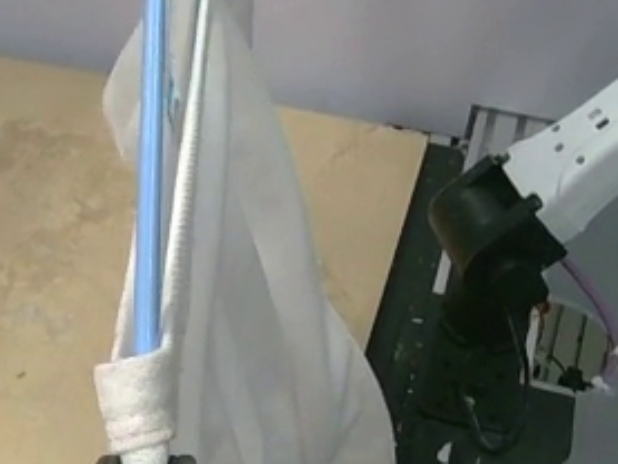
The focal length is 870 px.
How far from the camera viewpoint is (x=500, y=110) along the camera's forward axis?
0.936 m

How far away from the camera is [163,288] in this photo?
152 mm

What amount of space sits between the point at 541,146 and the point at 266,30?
1.360 feet

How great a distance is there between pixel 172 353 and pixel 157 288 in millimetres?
13

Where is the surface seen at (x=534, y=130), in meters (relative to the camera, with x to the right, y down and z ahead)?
(0.223, -0.099, 0.921)

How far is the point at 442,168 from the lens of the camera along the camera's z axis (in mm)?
891

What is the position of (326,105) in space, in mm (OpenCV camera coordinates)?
(17, -136, 980)

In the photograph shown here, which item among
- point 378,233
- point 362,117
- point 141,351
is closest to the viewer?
point 141,351

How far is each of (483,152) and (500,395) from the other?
302 millimetres

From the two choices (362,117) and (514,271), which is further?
(362,117)

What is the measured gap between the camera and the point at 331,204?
837 millimetres

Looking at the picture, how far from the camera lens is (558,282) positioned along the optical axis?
771mm

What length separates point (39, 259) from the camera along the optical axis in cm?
75.8

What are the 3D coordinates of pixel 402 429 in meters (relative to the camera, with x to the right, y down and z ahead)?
(0.069, 0.148, 0.650)

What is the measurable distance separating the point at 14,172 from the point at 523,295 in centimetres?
49.9

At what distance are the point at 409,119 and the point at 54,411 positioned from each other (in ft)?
1.673

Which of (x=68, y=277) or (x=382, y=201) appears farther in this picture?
(x=382, y=201)

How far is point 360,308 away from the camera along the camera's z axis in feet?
2.436

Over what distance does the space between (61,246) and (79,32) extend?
0.334 m

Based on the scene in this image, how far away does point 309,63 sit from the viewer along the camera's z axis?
953mm

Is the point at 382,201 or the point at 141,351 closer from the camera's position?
the point at 141,351

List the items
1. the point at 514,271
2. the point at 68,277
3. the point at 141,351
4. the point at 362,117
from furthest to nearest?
the point at 362,117
the point at 68,277
the point at 514,271
the point at 141,351

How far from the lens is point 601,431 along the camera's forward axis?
25.92 inches
